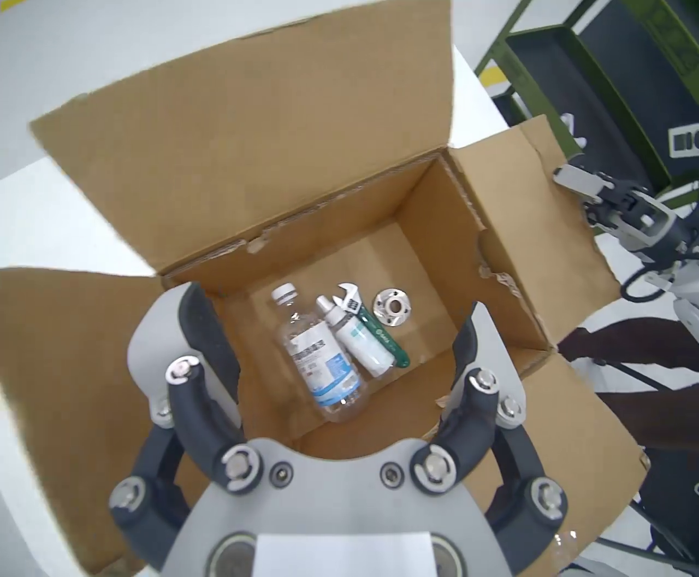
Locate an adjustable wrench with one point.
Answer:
[383, 340]

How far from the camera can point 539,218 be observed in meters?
0.265

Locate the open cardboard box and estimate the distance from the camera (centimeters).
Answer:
[454, 229], 30.7 centimeters

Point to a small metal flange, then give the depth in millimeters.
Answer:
(392,307), 389 millimeters

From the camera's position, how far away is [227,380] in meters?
0.092

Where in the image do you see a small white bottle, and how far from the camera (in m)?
[355, 335], 0.344 m

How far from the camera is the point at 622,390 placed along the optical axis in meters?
1.058

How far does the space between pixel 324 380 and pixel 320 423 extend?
95 millimetres

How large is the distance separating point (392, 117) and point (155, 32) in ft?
2.046

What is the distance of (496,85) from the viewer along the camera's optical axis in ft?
4.227

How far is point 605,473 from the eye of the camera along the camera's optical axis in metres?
0.200

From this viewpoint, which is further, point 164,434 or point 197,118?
point 197,118

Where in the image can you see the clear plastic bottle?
[320, 356]

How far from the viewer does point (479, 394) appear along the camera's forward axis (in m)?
0.078

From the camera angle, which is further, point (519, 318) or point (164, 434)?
point (519, 318)

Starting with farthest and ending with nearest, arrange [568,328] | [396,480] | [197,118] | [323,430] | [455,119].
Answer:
[455,119] → [323,430] → [568,328] → [197,118] → [396,480]

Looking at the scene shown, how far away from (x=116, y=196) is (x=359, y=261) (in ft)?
0.964

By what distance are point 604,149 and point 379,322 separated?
3.290ft

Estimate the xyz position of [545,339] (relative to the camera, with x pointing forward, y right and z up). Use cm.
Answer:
(25.1, 20.4, -4.8)

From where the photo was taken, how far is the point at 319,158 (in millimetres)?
221

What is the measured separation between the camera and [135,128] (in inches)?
6.08

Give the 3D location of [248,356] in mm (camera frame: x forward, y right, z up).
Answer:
(351, -125, -89)
